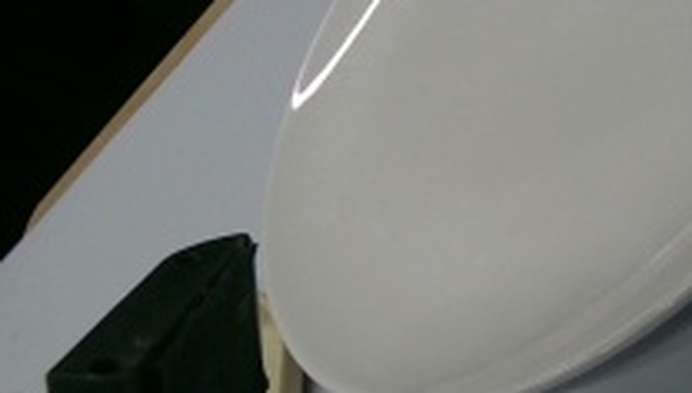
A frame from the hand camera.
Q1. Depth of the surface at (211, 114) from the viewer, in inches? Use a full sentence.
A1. The camera is separated from the surface at (211, 114) by 15.8 in.

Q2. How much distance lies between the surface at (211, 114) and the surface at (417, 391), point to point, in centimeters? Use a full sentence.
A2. The distance separating the surface at (211, 114) and the surface at (417, 391) is roughly 27.4 cm.

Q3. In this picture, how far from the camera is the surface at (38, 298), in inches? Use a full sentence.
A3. The camera is separated from the surface at (38, 298) by 20.8 in.

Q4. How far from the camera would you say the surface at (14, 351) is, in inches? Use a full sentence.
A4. From where the picture was taken, the surface at (14, 351) is about 20.6 in away.

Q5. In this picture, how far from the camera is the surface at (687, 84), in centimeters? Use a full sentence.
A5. Seen from the camera, the surface at (687, 84) lies at a depth of 14.5 cm.

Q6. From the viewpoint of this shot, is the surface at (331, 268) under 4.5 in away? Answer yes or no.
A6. No.

